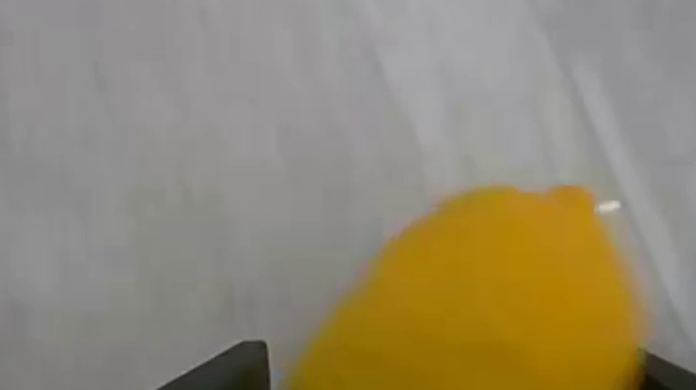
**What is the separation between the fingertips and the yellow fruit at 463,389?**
0.8 in

